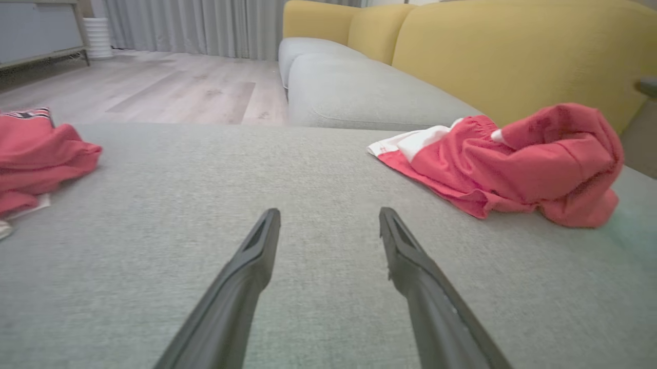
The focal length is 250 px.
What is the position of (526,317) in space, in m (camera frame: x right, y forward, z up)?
(0.129, 0.159, -0.079)

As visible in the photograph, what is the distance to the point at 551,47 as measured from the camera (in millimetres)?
611

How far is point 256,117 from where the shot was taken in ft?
4.84

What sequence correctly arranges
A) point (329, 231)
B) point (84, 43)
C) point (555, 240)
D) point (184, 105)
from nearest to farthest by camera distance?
point (329, 231) < point (555, 240) < point (184, 105) < point (84, 43)

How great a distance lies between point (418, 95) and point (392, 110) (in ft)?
0.57

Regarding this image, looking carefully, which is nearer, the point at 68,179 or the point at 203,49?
the point at 68,179

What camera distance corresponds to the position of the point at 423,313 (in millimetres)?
68

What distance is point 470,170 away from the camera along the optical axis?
0.24 metres

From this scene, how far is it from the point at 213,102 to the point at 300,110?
1.14 meters

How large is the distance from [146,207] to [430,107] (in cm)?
67.2

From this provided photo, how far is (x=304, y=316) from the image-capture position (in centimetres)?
14.4

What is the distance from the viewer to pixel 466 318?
0.06m

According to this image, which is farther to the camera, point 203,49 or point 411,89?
point 203,49

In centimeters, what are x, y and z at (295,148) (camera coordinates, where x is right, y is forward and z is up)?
(-4.2, 31.1, 5.8)

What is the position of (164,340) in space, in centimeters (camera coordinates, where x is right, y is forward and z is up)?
(-8.5, 12.6, -7.5)

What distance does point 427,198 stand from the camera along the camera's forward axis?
24.5cm

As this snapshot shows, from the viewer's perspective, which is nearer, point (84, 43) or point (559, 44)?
point (559, 44)

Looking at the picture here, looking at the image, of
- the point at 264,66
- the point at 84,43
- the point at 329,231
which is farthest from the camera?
the point at 264,66

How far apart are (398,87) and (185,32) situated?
133.26 inches

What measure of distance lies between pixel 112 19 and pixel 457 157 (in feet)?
13.72

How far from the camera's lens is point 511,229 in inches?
8.66

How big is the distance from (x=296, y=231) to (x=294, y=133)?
0.21 m

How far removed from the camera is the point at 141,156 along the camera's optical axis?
26.6 cm
